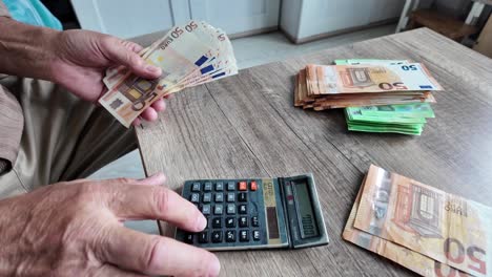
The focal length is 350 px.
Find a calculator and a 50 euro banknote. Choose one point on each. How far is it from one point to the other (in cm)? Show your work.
Calculator: at (257, 213), depth: about 27.4 cm
50 euro banknote: at (368, 79), depth: about 38.0 cm
Difference across the image: about 17.5 cm
Depth difference = 38.0 - 27.4 = 10.6 cm
Total distance = sqrt(difference across the image^2 + depth difference^2) = sqrt(17.5^2 + 10.6^2) = 20.5 cm
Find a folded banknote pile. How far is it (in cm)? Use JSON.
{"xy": [370, 93], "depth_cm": 36.4}
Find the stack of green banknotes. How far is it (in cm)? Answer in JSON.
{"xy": [387, 112], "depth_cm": 34.9}
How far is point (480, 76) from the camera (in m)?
0.406
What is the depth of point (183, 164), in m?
0.313
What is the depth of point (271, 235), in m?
0.261
